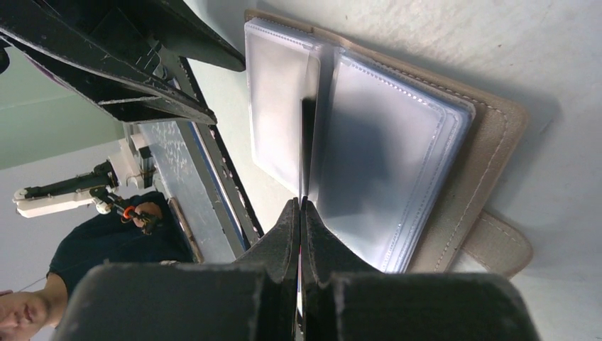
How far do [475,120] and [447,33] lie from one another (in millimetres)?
30

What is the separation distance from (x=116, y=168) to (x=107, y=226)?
10.74 inches

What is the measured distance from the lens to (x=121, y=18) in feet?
0.66

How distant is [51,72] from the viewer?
17.4 cm

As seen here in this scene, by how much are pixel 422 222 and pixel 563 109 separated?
5.8 cm

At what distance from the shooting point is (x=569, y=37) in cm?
7.6

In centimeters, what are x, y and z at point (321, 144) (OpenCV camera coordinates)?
(0.9, -1.3, 15.4)

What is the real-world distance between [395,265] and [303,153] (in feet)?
0.23

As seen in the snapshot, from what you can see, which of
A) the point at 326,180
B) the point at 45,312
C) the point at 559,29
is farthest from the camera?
the point at 45,312

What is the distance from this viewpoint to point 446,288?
3.2cm

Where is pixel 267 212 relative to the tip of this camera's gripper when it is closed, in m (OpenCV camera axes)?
(-0.031, 0.021, 0.133)

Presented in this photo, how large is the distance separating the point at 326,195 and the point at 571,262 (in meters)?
0.10

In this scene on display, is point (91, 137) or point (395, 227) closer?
point (395, 227)

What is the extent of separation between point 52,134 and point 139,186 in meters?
1.08

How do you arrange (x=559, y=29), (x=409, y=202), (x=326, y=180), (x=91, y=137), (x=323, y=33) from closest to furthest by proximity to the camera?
(x=559, y=29) < (x=409, y=202) < (x=323, y=33) < (x=326, y=180) < (x=91, y=137)

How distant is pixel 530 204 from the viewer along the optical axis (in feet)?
0.32

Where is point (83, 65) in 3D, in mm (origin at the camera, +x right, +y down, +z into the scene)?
(-120, -57, 165)

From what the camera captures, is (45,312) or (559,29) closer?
(559,29)

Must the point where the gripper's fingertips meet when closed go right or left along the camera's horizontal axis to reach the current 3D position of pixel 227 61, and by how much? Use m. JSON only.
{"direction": "left", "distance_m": 0.051}

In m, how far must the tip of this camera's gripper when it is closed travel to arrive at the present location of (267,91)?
0.07

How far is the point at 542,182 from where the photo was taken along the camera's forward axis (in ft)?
0.30

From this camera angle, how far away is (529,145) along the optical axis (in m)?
0.09

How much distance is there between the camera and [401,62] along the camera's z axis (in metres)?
0.12

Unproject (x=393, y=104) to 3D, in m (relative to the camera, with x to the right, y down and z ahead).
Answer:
(0.033, -0.024, 0.112)

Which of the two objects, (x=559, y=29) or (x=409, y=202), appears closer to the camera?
(x=559, y=29)

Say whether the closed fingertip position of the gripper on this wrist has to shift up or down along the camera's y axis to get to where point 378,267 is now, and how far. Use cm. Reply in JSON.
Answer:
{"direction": "down", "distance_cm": 3.0}

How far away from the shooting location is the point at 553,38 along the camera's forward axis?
0.260ft
